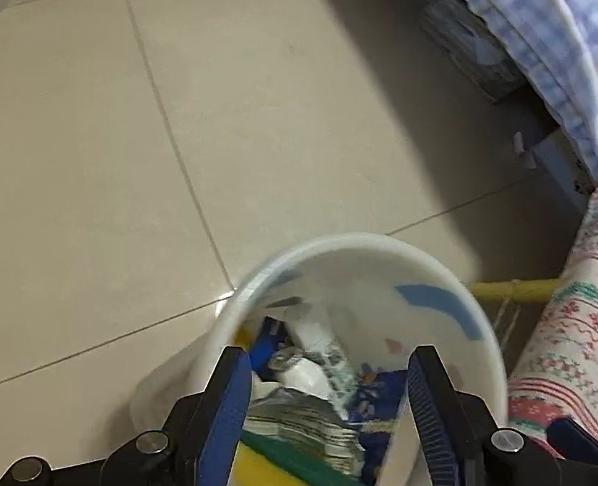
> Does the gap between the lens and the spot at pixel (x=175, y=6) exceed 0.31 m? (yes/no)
yes
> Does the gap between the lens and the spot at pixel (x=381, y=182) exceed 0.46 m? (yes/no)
yes
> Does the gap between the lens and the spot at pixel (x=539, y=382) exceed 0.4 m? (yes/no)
no
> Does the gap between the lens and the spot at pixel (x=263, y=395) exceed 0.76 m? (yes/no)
no
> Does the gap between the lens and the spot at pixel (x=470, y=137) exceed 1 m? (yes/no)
no
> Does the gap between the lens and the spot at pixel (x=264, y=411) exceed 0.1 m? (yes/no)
yes
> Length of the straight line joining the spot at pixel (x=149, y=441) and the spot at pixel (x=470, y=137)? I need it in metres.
0.904 m
